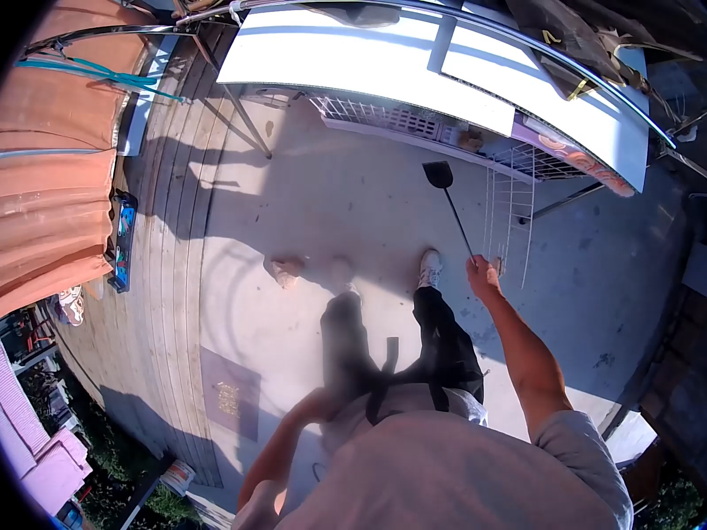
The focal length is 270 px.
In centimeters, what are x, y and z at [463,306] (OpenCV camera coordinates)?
(54.6, 20.8, 126.6)

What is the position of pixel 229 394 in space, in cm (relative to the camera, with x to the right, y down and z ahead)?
(-94.3, 95.2, 170.6)

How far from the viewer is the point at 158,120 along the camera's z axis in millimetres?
1120

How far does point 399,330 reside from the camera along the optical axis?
1361 mm

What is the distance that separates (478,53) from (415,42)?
0.133 m

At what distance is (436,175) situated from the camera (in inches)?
31.08

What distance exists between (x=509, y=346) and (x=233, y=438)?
237.4 centimetres

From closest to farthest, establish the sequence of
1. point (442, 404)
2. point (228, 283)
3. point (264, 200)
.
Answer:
point (442, 404), point (264, 200), point (228, 283)

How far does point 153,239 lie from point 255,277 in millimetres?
702

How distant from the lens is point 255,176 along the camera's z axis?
128.2 centimetres

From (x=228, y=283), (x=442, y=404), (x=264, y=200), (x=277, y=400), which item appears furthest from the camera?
(x=277, y=400)

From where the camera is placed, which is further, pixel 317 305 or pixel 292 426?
pixel 317 305

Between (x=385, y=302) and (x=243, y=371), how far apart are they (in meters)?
1.092

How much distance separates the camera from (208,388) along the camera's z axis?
1729 millimetres

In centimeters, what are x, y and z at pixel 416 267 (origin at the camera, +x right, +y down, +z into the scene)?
(30.1, 1.2, 127.7)

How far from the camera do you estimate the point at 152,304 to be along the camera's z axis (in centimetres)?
139.2

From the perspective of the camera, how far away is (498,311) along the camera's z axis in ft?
1.570

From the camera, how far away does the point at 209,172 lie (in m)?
1.282

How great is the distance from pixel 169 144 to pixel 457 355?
1.666 m

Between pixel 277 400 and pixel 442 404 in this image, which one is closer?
pixel 442 404

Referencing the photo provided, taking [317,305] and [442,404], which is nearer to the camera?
[442,404]

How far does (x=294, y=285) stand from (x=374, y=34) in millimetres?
1152

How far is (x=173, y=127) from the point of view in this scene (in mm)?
1133
